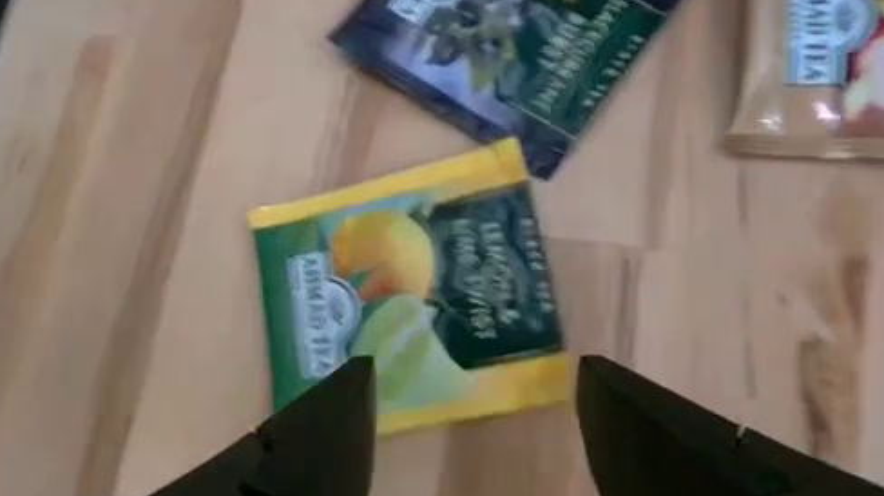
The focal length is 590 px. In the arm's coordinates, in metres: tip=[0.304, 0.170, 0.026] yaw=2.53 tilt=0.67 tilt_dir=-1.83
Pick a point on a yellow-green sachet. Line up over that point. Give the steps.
Yellow-green sachet: at (406, 290)
Where the gripper would land: (512, 389)
Offset right in the picture ~ -0.026 m
Offset up in the picture ~ 0.025 m
Picture right, in the arm's axes = (cos(yaw), sin(yaw)) = (cos(2.53), sin(2.53)) = (-0.819, 0.574)
Picture up, in the arm's axes = (-sin(yaw), cos(yaw)) = (-0.574, -0.819)
Move = offset right * picture right + offset up * picture up = -0.026 * (-0.819, 0.574) + 0.025 * (-0.574, -0.819) = (0.007, -0.035) m
Goal = tip + move = (0.304, 0.170) + (0.007, -0.035) = (0.311, 0.135) m
Length of the move = sqrt(0.007**2 + (-0.035)**2) = 0.036 m
Already lined up (within 0.02 m)? 0.036 >= 0.02, so no
